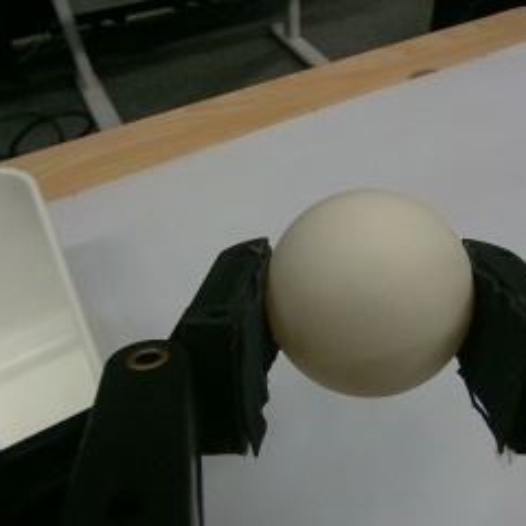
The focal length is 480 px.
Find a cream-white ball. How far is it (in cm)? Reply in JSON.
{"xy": [369, 294], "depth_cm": 7.7}
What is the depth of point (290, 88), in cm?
46.7
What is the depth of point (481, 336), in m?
0.09
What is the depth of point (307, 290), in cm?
8.3
